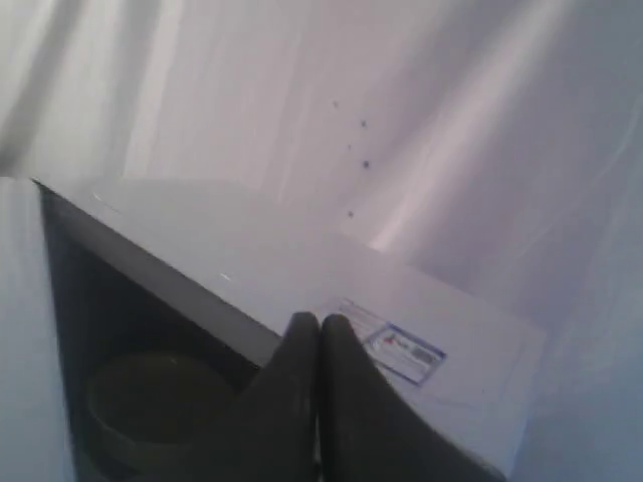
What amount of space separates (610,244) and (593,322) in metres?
0.09

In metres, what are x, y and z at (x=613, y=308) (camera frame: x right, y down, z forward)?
(0.327, 0.098, 0.558)

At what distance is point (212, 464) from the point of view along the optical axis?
61mm

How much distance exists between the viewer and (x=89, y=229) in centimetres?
40.0

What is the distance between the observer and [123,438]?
380mm

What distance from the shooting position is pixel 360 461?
63 mm

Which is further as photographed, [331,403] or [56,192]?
[56,192]

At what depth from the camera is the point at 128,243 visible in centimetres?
37.3

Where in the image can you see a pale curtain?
[472, 109]

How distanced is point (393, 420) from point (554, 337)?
0.59 meters

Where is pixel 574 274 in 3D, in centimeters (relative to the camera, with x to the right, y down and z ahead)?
(29.1, 6.2, 57.3)

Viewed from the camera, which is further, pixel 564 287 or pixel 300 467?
pixel 564 287

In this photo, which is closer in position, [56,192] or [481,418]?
[481,418]

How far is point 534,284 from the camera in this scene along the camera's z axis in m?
0.59

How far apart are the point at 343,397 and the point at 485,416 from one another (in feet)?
0.78

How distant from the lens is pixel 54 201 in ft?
1.39

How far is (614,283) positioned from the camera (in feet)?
1.82
